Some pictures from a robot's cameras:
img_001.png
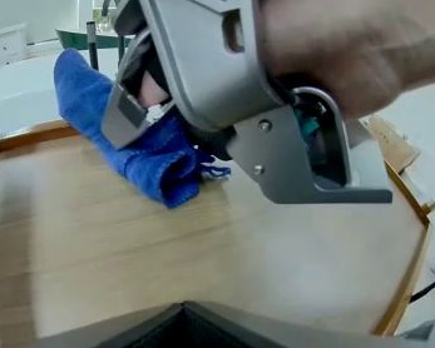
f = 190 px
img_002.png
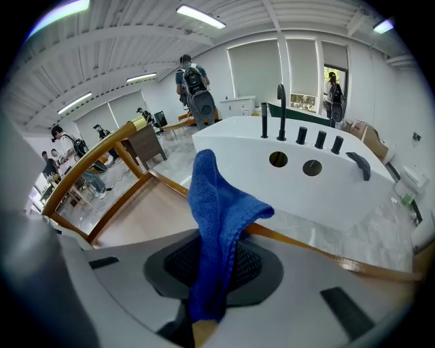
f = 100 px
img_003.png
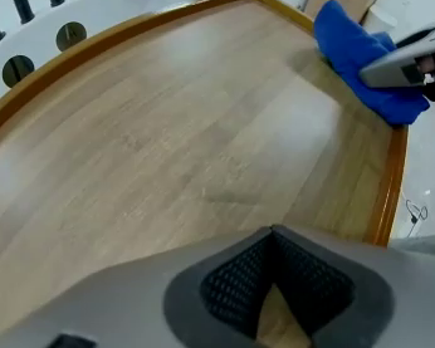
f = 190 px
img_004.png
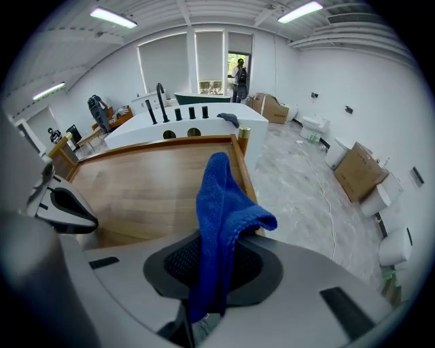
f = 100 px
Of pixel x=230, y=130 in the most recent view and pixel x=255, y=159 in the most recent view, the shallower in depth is pixel x=230, y=130 in the most recent view.
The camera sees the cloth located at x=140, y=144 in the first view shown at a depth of 0.14 m.
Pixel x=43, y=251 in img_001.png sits 0.08 m from the camera.
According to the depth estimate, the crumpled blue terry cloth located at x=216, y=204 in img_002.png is 0.10 m from the camera.
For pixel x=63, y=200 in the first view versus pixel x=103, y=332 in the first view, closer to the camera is pixel x=103, y=332 in the first view.
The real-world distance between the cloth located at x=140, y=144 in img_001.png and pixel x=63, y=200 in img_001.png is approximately 0.07 m.
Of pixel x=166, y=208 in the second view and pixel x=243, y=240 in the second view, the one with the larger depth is pixel x=166, y=208 in the second view.
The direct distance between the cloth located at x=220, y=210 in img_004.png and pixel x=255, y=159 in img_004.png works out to 1.00 m.
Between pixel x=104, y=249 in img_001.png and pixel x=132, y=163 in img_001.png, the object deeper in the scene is pixel x=132, y=163 in img_001.png.
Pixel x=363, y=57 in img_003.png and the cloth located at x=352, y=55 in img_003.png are 0.01 m apart.
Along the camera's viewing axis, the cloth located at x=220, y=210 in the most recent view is 0.10 m out.
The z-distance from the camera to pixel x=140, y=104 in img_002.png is 3.51 m.
